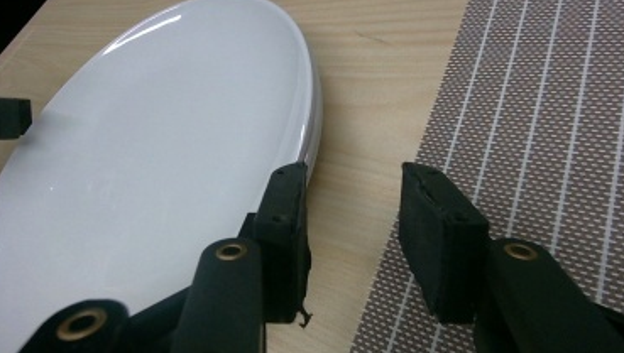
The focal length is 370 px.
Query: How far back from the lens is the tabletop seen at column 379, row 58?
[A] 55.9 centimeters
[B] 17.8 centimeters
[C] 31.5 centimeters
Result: B
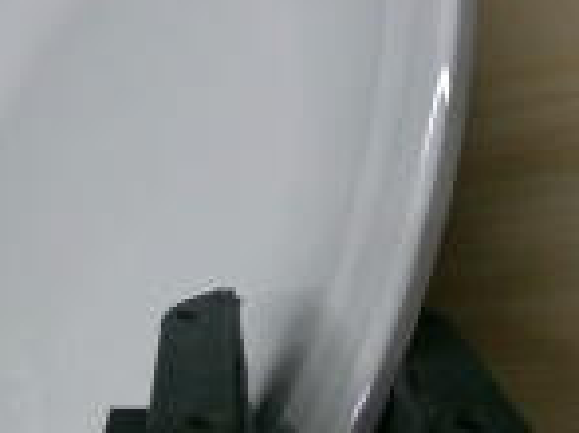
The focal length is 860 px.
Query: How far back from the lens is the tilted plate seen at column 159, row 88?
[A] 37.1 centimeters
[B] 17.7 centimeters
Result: B
